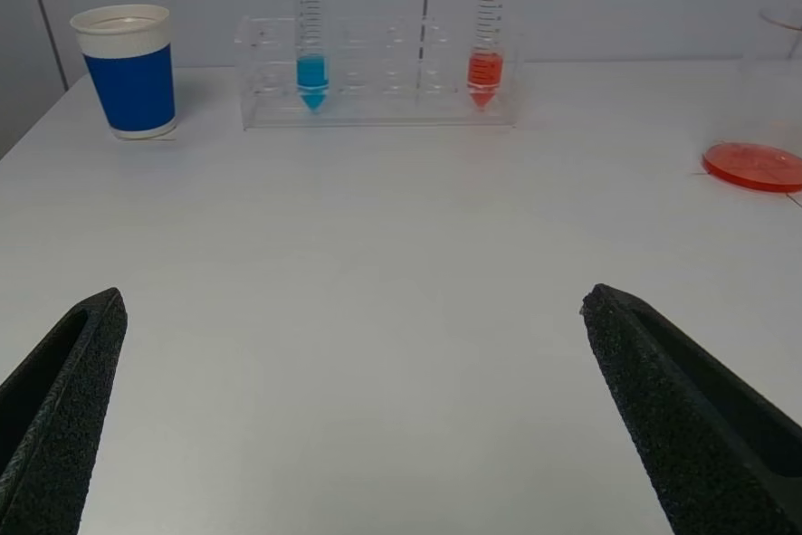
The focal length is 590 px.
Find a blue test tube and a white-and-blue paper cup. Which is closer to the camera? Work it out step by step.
Blue test tube: pixel (319, 71), depth ≈ 49.6 cm
White-and-blue paper cup: pixel (122, 33), depth ≈ 44.2 cm
Comparison: 44.2 < 49.6
Closer: white-and-blue paper cup
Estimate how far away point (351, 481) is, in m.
0.244
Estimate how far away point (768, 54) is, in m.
0.383
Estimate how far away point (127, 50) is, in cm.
45.0
